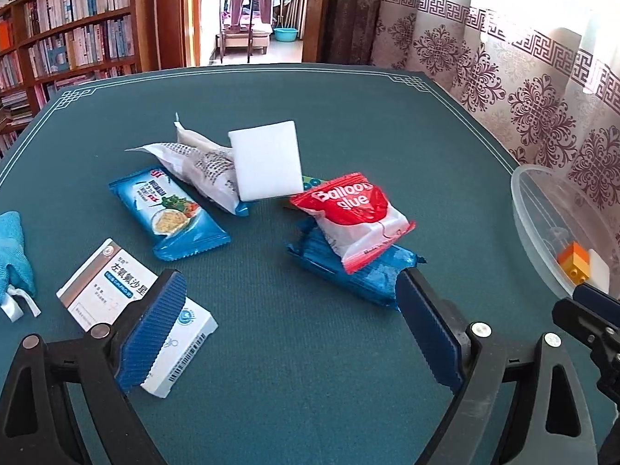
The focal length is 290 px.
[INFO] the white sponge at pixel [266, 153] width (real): 4.4 cm.
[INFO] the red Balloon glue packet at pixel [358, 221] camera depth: 16.9 cm.
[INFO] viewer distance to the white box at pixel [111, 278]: 15.5 cm.
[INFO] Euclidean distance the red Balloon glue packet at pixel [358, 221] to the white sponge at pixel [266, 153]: 7.5 cm.
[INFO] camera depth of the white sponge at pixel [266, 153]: 18.9 cm.
